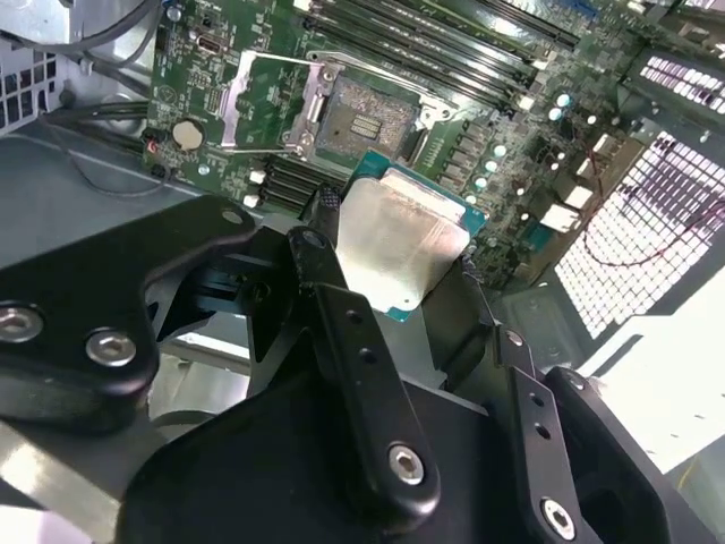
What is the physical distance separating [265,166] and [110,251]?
0.249 meters

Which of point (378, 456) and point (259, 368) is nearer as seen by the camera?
point (378, 456)

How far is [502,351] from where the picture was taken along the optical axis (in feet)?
0.352

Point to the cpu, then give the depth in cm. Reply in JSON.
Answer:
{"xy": [399, 236], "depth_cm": 13.9}

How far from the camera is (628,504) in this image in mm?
85

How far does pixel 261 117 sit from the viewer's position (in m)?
0.307

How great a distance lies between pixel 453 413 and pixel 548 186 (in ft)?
0.927

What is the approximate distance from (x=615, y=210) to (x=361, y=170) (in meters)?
0.217

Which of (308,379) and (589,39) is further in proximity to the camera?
(589,39)

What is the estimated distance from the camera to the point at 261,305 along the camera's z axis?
0.108 m

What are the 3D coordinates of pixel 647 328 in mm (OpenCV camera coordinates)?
(149, 30, 231)

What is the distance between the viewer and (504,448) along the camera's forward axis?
8.0cm

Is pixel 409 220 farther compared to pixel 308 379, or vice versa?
pixel 409 220

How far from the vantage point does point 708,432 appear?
1.689 ft

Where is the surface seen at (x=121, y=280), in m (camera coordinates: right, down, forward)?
(-0.038, 0.002, 0.072)

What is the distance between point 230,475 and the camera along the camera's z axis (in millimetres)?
59

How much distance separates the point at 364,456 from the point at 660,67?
0.295 meters

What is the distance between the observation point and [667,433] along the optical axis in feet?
1.709
